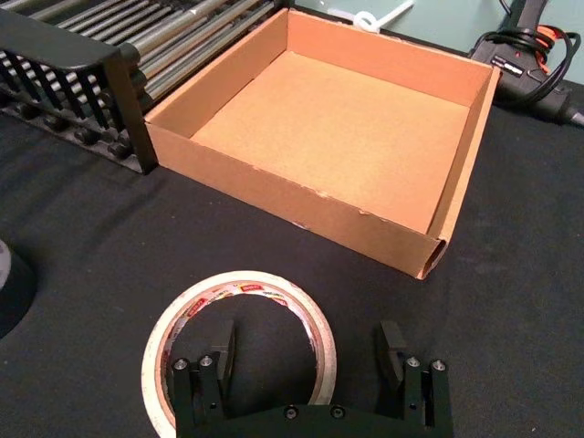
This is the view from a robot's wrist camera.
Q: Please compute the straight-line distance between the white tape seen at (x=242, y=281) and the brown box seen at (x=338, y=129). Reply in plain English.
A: It comes to 156 mm.
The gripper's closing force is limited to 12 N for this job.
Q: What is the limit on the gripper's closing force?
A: 12 N
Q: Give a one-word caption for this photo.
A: Workbench
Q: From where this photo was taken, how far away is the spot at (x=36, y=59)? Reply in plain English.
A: Maybe 184 mm.
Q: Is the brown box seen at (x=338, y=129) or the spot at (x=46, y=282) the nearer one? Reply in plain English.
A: The spot at (x=46, y=282) is closer.
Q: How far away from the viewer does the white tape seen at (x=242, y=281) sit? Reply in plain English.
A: Around 197 mm.
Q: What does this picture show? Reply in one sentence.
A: A robot gripper is over a black surface with a roll of tape, an open cardboard box and a rack of metal rollers.
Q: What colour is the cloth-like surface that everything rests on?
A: Black
